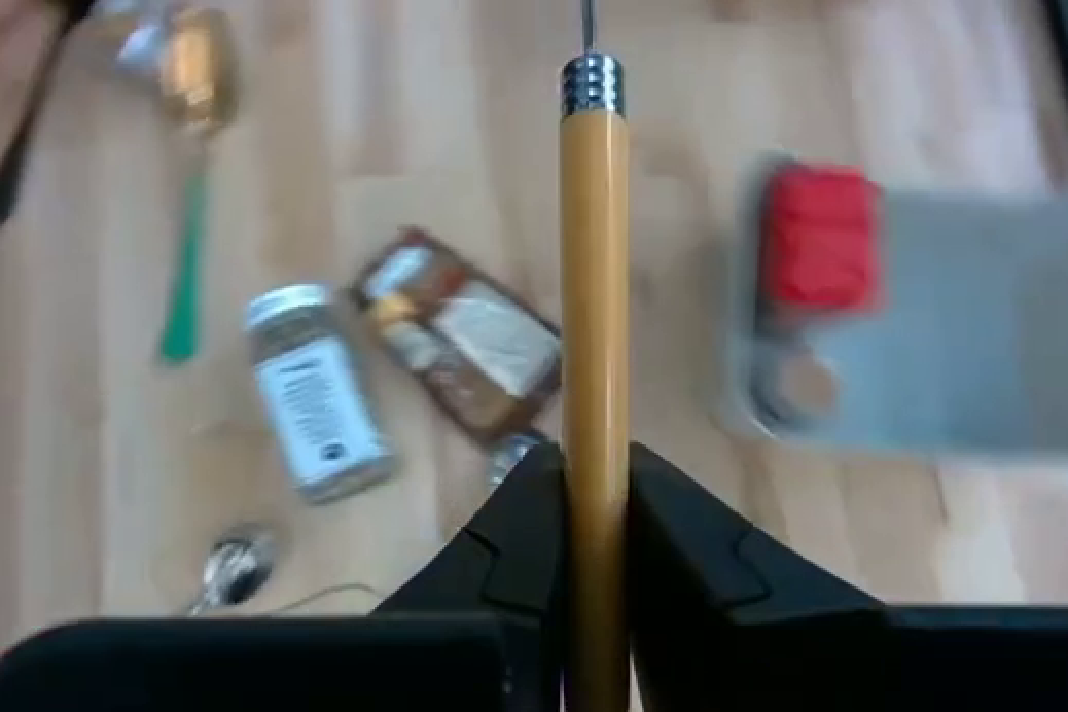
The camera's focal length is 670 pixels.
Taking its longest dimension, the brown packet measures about one hundred nineteen millimetres.
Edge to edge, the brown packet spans seventy-one millimetres.
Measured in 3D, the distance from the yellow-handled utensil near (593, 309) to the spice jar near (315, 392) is two hundred sixty-six millimetres.
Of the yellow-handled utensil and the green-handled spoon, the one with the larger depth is the green-handled spoon.
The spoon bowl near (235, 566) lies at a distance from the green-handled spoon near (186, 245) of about one hundred eighty-three millimetres.
